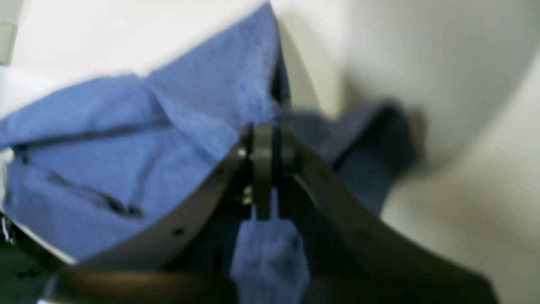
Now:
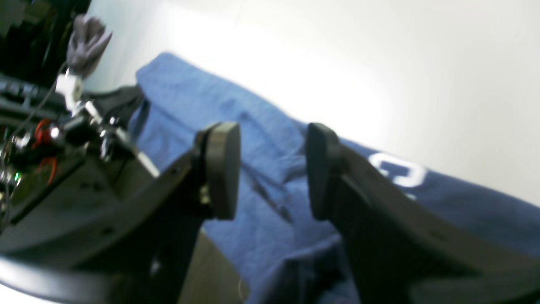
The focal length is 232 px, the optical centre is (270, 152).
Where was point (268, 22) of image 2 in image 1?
[86, 55]
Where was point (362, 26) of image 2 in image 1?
[152, 41]
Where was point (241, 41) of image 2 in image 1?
[71, 78]
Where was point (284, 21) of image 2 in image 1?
[98, 51]
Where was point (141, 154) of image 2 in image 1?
[18, 222]
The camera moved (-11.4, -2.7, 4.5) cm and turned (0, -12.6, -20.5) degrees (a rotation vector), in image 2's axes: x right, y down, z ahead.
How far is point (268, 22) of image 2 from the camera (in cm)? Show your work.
Match in image 1: (86, 55)
Lens distortion: small
With the camera's turn undone = (86, 55) rotated by (0, 12.6, 20.5) degrees = (195, 23)
Disparity in x = 195 - 268 = -73 px
Pixels from centre = 195 - 270 = -75 px
Depth = (focal length × move right - pixels from centre × move ahead) / disparity = (232 × (-11.4) - (-75) × 4.5) / (-73) = (-2644.8 - (-337.5)) / (-73) = -2307.3 / (-73) = 31.6 cm
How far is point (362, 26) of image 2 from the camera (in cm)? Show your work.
Match in image 1: (152, 41)
Lens distortion: small
With the camera's turn undone = (152, 41) rotated by (0, 12.6, 20.5) degrees = (252, 24)
Disparity in x = 252 - 362 = -110 px
Pixels from centre = 252 - 270 = -18 px
Depth = (focal length × move right - pixels from centre × move ahead) / disparity = (232 × (-11.4) - (-18) × 4.5) / (-110) = (-2644.8 - (-81)) / (-110) = -2563.8 / (-110) = 23.3 cm
